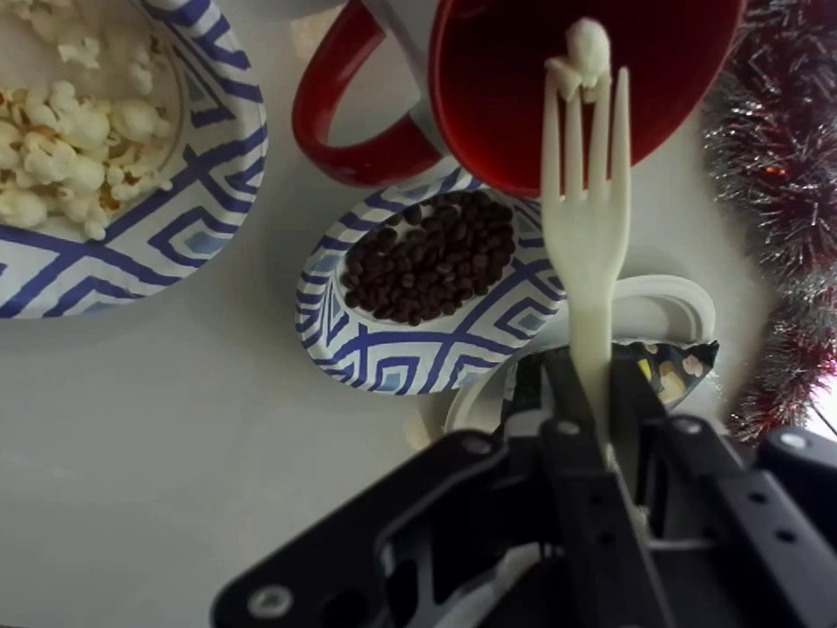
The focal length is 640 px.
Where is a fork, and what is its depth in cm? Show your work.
Pixel: (588, 235)
Edges: (549, 255), (624, 256)
Apparent size = √((624 - 549)² + (256 - 255)²) = 75 px
Physical size ≈ 2.0 cm
Depth = focal length × physical size / apparent size = 640 × 2.0 / 75 = 17.1 cm
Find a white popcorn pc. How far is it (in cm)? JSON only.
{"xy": [588, 54], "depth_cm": 15.8}
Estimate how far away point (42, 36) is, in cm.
19.7
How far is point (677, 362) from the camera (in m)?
0.446
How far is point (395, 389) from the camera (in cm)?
34.8
